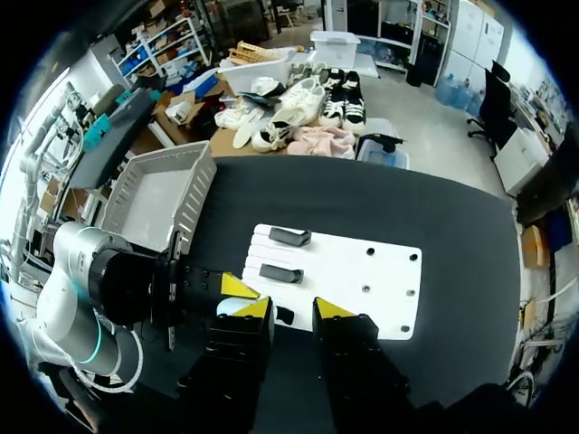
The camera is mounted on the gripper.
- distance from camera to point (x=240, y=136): 76.6 centimeters.
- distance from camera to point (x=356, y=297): 27.0 centimeters.
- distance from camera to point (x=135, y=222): 40.5 centimeters.
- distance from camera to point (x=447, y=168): 119.0 centimeters.
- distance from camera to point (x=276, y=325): 27.6 centimeters.
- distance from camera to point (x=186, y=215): 32.7 centimeters.
